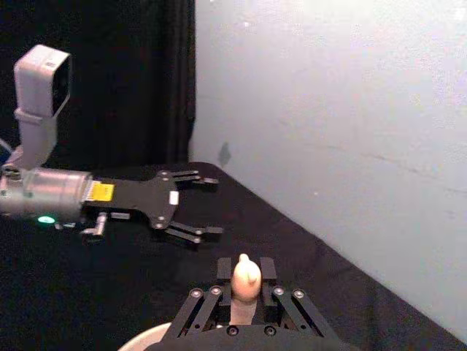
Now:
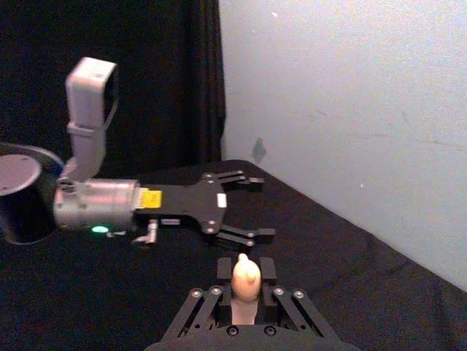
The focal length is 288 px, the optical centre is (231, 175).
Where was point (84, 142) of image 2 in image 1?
[31, 129]
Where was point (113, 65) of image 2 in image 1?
[66, 55]
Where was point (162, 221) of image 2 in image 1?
[112, 214]
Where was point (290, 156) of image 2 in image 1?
[253, 161]
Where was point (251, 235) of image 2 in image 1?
[199, 232]
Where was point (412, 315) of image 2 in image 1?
[347, 315]
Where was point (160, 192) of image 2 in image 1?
[112, 186]
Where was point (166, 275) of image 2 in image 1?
[115, 271]
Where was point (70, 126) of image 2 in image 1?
[17, 111]
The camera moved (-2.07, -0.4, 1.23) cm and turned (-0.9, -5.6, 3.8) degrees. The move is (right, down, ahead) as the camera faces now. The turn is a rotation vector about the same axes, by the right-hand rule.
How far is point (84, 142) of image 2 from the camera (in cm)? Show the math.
In image 1: (31, 129)
Lens distortion: small
Without the rotation = (31, 129) rotated by (0.9, 5.6, -3.8) degrees = (67, 139)
Shift in x = 67 - 84 = -17 px
Pixels from centre = 67 - 231 = -164 px
Depth = (focal length * move right - pixels from centre * move ahead) / shift = (288 * (-2.07) - (-164) * 1.23) / (-17) = (-596.16 - (-201.72)) / (-17) = -394.44 / (-17) = 23.2 cm
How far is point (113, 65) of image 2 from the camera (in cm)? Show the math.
In image 1: (66, 55)
Lens distortion: small
Without the rotation = (66, 55) rotated by (0.9, 5.6, -3.8) degrees = (93, 66)
Shift in x = 93 - 113 = -20 px
Pixels from centre = 93 - 231 = -138 px
Depth = (focal length * move right - pixels from centre * move ahead) / shift = (288 * (-2.07) - (-138) * 1.23) / (-20) = (-596.16 - (-169.74)) / (-20) = -426.42 / (-20) = 21.3 cm
